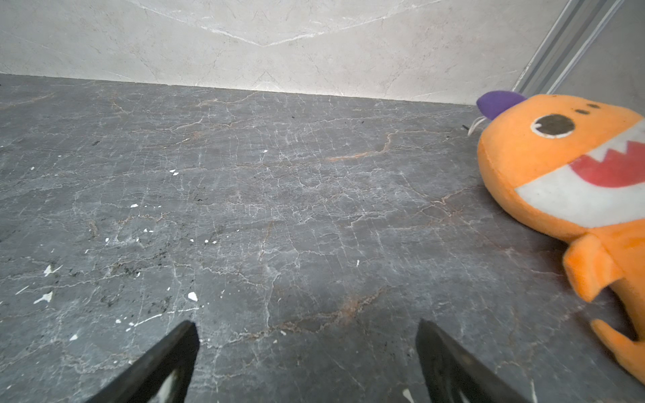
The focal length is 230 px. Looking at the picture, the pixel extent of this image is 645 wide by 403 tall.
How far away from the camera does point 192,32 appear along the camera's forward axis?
0.37 meters

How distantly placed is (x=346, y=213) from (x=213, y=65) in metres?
0.35

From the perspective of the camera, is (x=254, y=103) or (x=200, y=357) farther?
(x=254, y=103)

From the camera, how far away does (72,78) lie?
0.42 metres

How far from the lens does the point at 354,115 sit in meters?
0.35

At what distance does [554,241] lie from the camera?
8.19 inches

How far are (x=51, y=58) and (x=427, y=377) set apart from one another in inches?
27.29

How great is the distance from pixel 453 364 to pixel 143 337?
0.598ft

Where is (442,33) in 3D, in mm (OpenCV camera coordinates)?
(190, -228, 327)

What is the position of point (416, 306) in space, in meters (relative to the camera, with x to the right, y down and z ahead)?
(0.080, 0.073, 0.170)

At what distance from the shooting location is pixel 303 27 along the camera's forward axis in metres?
0.34

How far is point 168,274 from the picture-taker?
0.597 ft

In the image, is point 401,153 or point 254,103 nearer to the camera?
point 401,153

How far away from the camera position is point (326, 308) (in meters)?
0.17

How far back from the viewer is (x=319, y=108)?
0.36 m

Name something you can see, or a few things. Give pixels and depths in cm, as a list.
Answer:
- orange plush shark [565, 174]: 15.9 cm

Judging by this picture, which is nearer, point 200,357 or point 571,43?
point 200,357

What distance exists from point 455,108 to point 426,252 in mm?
286
